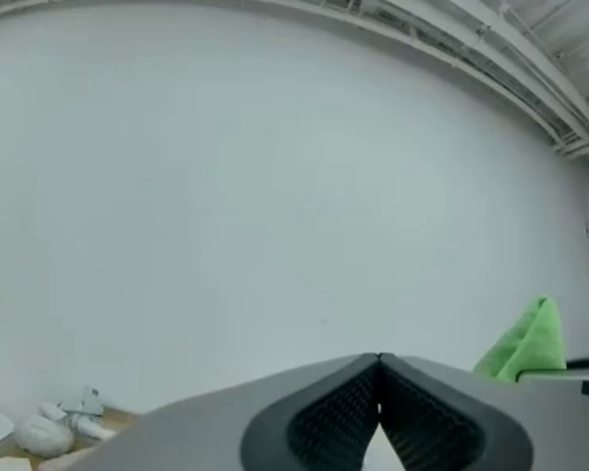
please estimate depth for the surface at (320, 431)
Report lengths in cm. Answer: 7 centimetres
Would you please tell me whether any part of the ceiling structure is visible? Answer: Yes, along the top.
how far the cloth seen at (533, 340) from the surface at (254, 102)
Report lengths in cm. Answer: 115 centimetres
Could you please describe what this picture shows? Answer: The picture shows a gripper with dark, textured fingers in front of a large plain wall, with a piece of cloth at the right, some pale objects at the lower left and pipes or beams overhead.
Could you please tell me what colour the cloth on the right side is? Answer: The cloth is bright green.
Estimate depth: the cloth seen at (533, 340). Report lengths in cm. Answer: 14 centimetres
